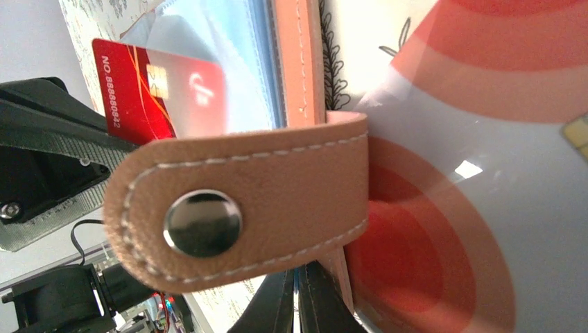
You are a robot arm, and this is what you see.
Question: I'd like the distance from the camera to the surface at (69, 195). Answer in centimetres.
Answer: 13.0 centimetres

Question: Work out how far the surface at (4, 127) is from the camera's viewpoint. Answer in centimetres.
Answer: 10.8 centimetres

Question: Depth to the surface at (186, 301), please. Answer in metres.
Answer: 0.350 metres

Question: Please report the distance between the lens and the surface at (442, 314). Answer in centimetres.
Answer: 6.3 centimetres

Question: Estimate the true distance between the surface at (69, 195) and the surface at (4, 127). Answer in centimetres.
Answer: 3.5 centimetres

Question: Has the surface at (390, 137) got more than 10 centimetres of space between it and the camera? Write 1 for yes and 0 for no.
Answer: 0

